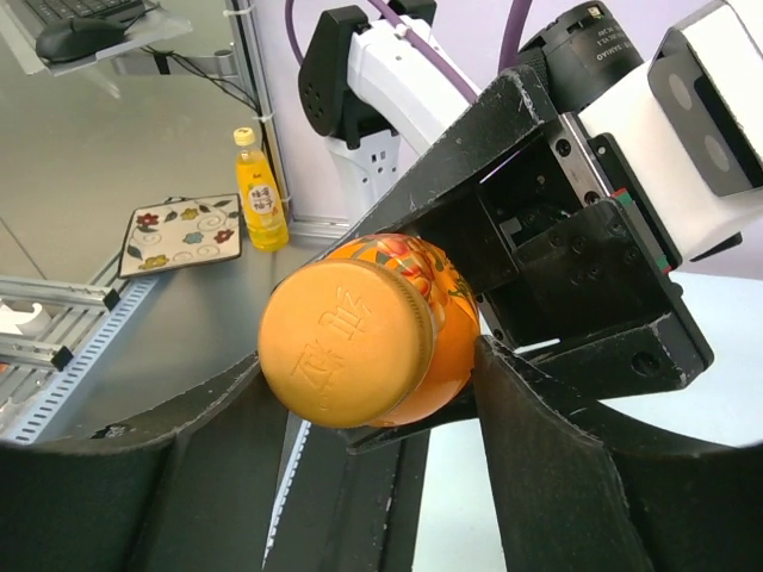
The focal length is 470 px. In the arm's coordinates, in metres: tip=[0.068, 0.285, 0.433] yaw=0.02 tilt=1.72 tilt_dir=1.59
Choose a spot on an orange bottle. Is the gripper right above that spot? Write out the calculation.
Orange bottle: at (370, 333)
Going straight down, the gripper lands at: (386, 441)
Offset right in the picture: about -0.002 m
Offset up in the picture: about -0.027 m, after correcting for the viewing angle (in raw pixels, the point is above the landing spot)
Picture right, in the arm's axes = (cos(yaw), sin(yaw)) = (cos(0.02), sin(0.02)) = (1.000, 0.020)
Picture up, in the arm's axes = (-sin(yaw), cos(yaw)) = (-0.020, 1.000)
Move = offset right * picture right + offset up * picture up = -0.002 * (1.000, 0.020) + (-0.027) * (-0.020, 1.000) = (-0.001, -0.027) m
New position = tip + move = (0.068, 0.285) + (-0.001, -0.027) = (0.067, 0.258) m
Distance to move = sqrt((-0.001)^2 + (-0.027)^2) = 0.027 m
Lined up (within 0.02 m)? 0.027 >= 0.02, so no
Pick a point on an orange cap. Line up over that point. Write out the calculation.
Orange cap: at (346, 344)
Going straight down, the gripper lands at: (386, 441)
Offset right in the picture: about -0.008 m
Offset up in the picture: about -0.028 m, after correcting for the viewing angle (in raw pixels, the point is above the landing spot)
Picture right, in the arm's axes = (cos(yaw), sin(yaw)) = (cos(0.02), sin(0.02)) = (1.000, 0.020)
Picture up, in the arm's axes = (-sin(yaw), cos(yaw)) = (-0.020, 1.000)
Move = offset right * picture right + offset up * picture up = -0.008 * (1.000, 0.020) + (-0.028) * (-0.020, 1.000) = (-0.007, -0.028) m
New position = tip + move = (0.068, 0.285) + (-0.007, -0.028) = (0.061, 0.257) m
Distance to move = sqrt((-0.007)^2 + (-0.028)^2) = 0.029 m
Lined up before moving (within 0.02 m)? 0.029 >= 0.02, so no
